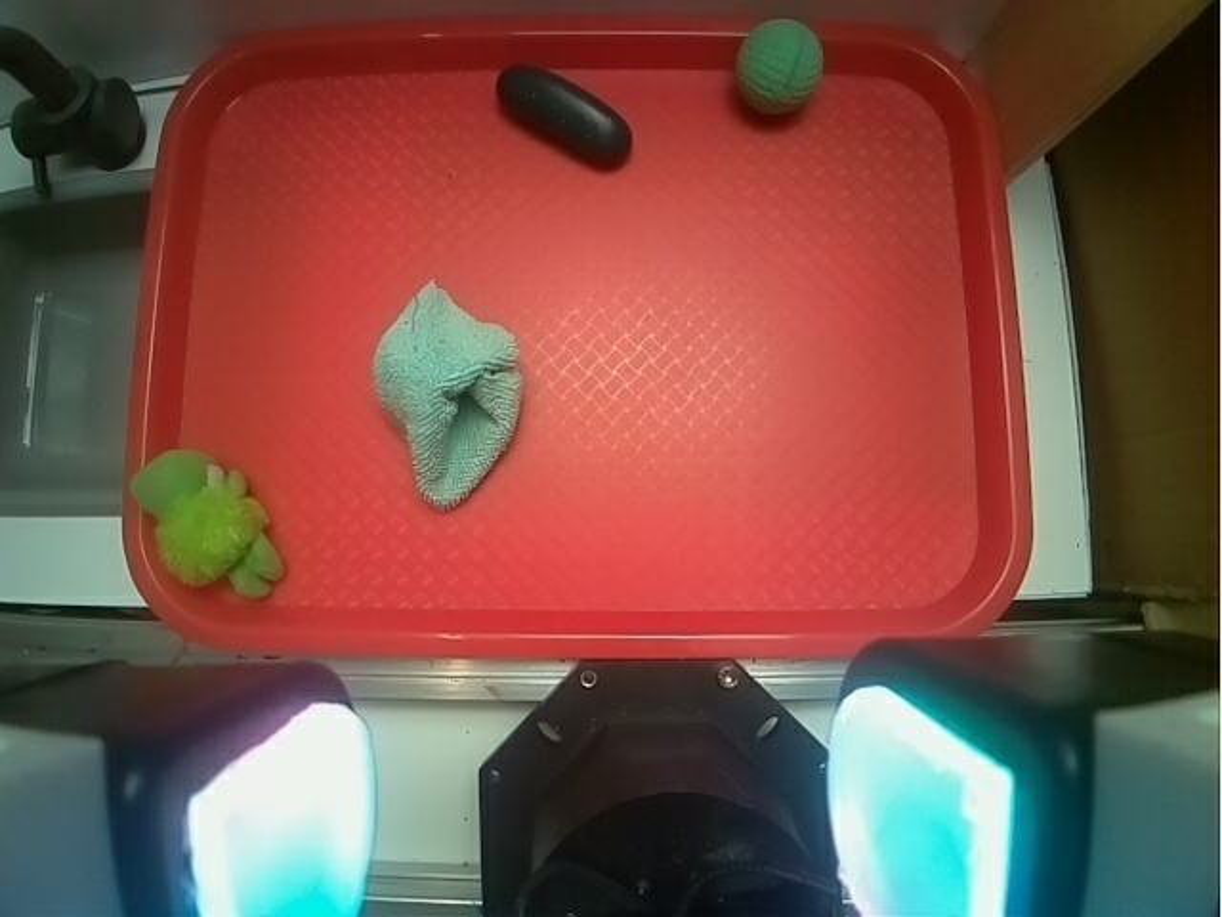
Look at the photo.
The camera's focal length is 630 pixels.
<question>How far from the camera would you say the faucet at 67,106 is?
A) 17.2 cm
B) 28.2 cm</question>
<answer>B) 28.2 cm</answer>
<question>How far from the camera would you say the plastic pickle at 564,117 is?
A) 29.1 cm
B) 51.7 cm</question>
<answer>A) 29.1 cm</answer>
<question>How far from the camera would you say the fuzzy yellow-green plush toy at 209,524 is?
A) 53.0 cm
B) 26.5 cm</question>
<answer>B) 26.5 cm</answer>
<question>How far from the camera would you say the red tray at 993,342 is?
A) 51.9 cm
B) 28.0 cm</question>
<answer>B) 28.0 cm</answer>
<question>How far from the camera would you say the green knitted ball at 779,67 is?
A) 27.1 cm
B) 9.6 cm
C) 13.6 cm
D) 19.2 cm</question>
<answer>A) 27.1 cm</answer>
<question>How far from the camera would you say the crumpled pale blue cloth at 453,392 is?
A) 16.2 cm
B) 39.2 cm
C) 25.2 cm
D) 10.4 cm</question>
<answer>C) 25.2 cm</answer>
